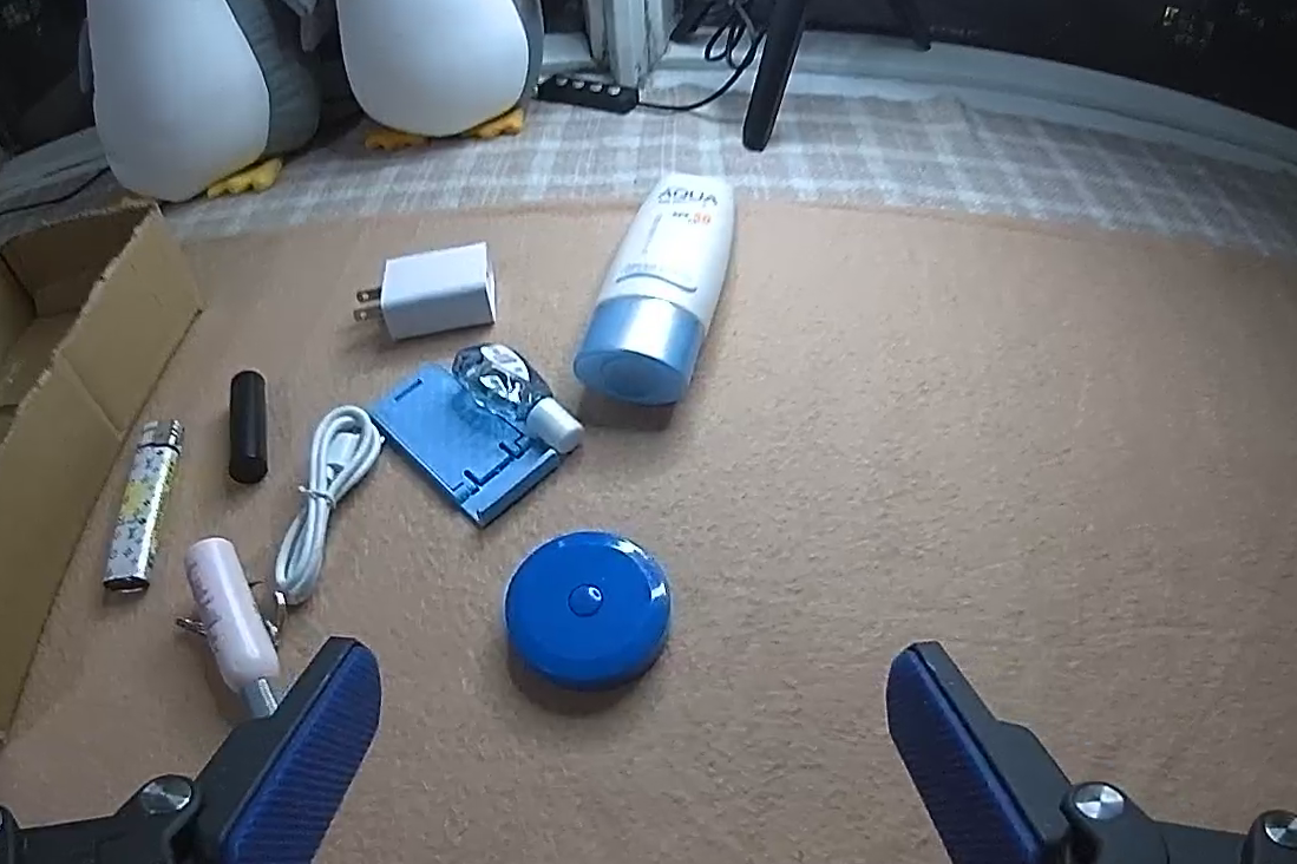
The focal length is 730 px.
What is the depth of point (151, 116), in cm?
35.6
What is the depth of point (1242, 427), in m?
0.249
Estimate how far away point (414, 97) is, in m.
0.386
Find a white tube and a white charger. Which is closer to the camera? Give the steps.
White tube: at (649, 325), depth ≈ 26.1 cm
White charger: at (446, 287), depth ≈ 29.3 cm
Compare the depths: 26.1 < 29.3
Answer: white tube
